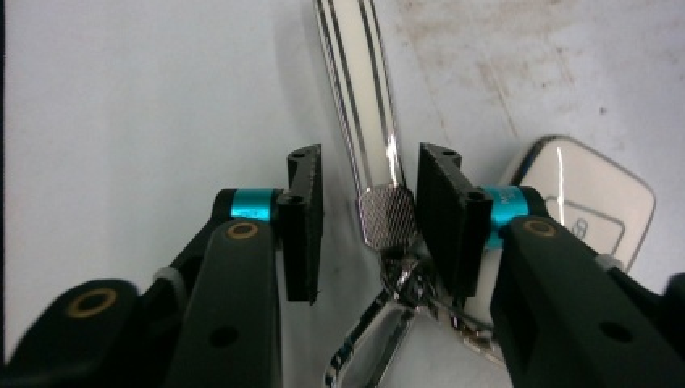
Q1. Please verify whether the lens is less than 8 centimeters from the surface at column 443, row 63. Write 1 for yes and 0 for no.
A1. 0

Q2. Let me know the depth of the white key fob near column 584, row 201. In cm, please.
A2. 10.0

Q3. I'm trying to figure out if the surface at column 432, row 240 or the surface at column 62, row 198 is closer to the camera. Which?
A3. surface at column 432, row 240

